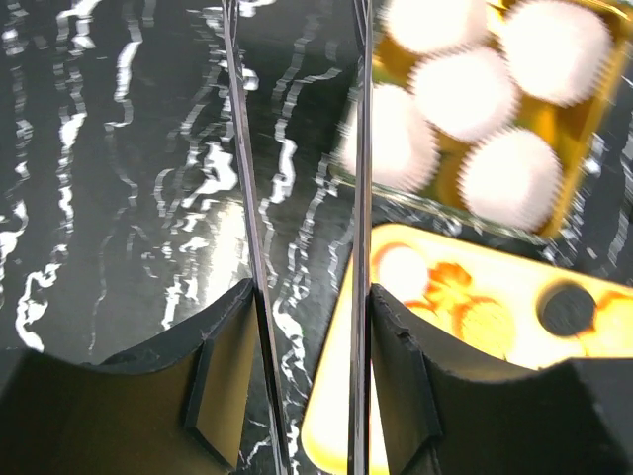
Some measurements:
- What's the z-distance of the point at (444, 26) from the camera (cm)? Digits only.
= 27.8
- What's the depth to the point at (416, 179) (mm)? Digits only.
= 293
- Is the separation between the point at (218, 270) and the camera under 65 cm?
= yes
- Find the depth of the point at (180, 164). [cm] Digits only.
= 31.6
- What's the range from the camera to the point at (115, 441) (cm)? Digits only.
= 5.0
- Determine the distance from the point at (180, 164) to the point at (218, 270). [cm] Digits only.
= 9.3
